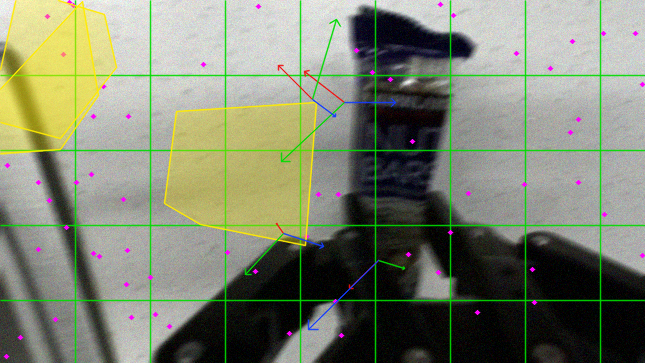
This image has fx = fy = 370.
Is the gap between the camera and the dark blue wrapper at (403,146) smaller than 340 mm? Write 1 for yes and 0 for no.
1
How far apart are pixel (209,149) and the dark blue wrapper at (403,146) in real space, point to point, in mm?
About 115 mm, straight-line.
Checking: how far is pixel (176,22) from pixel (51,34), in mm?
Approximately 60 mm.
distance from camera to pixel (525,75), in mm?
It's roughly 219 mm from the lens.
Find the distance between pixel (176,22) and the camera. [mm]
Approximately 187 mm.
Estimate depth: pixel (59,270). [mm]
Close to 213 mm.
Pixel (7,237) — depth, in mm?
Depth: 206 mm.
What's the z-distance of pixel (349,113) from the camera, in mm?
Around 212 mm.
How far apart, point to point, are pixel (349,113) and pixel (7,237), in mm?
Best guess: 204 mm.
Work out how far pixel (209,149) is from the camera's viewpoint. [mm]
It's roughly 208 mm from the lens.
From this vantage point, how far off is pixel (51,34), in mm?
Roughly 181 mm.
